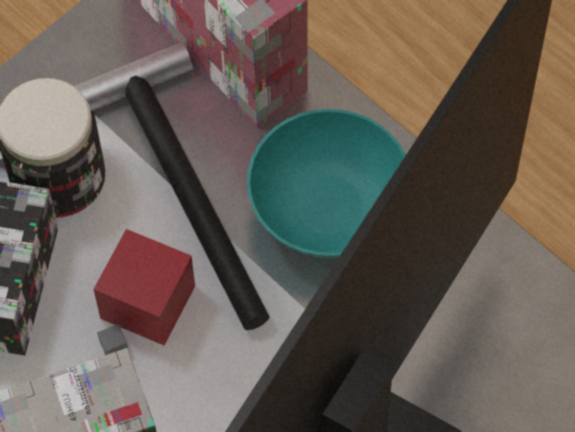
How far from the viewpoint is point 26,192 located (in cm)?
168.4

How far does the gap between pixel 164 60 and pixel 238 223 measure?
6.65 inches

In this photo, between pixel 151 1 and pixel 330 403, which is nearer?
pixel 330 403

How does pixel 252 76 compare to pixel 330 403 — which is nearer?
pixel 330 403

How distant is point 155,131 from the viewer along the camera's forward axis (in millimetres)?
1769

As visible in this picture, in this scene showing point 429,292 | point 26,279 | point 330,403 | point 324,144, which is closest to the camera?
point 330,403

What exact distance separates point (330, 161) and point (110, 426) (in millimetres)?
481

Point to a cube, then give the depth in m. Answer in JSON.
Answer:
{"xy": [145, 286], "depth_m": 1.660}

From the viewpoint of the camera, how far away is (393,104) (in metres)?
2.507

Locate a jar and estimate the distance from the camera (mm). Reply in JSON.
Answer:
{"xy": [52, 143], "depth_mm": 1667}

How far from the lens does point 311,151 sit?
1.769m

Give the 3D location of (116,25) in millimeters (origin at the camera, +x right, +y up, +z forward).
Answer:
(-160, 178, 1848)

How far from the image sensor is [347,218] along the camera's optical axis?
1751 millimetres

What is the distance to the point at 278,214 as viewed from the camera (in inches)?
68.72

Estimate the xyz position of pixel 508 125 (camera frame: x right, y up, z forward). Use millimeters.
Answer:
(168, 68, 1499)

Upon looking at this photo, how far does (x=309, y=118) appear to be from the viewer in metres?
1.749

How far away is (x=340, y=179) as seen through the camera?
1769mm

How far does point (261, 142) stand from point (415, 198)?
0.438 meters

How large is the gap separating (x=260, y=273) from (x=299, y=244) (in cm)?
4.3
